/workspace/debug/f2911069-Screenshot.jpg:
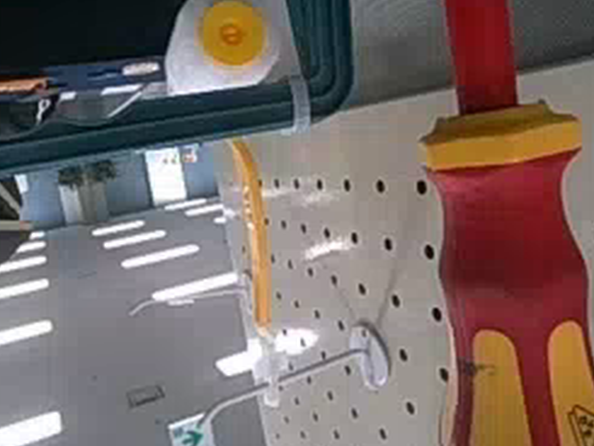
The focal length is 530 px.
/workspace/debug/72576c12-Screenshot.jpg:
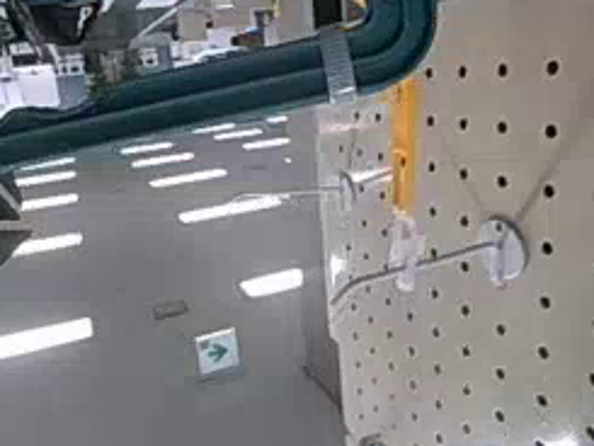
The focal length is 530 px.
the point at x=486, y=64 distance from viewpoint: 28.1 cm
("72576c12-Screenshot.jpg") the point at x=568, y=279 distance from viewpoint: 26.3 cm
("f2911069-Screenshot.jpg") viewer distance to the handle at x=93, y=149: 12.3 cm
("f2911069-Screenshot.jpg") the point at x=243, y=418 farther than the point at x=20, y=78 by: 162.5 cm
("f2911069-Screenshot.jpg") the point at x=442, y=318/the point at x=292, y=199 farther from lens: the point at x=292, y=199
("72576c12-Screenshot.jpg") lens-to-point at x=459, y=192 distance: 32.1 cm
